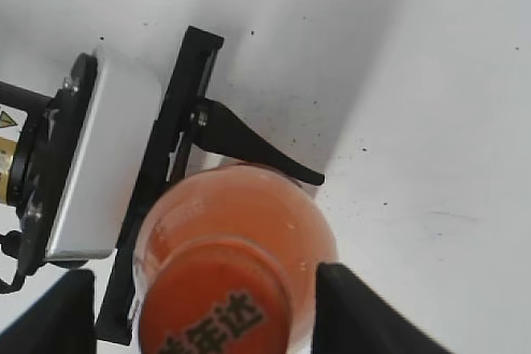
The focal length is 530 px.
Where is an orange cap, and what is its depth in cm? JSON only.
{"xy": [214, 321], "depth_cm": 9.3}
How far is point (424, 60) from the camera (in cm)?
30.3
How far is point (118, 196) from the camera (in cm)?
17.4
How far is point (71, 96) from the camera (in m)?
0.173
